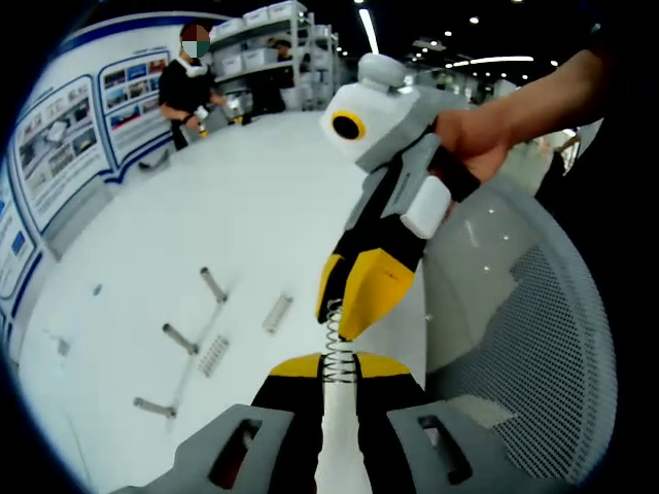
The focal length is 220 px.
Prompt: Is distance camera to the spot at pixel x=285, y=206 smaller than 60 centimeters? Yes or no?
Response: Yes

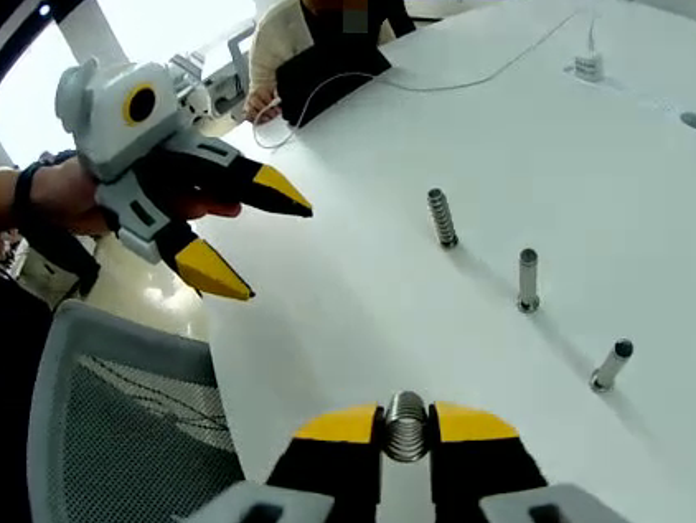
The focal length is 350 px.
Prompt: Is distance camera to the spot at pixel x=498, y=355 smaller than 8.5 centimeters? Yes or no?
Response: No

